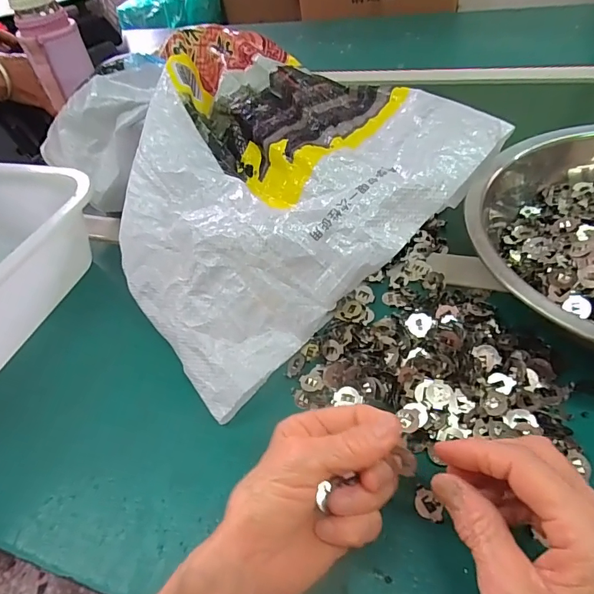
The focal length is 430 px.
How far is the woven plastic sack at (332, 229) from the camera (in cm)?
41.0
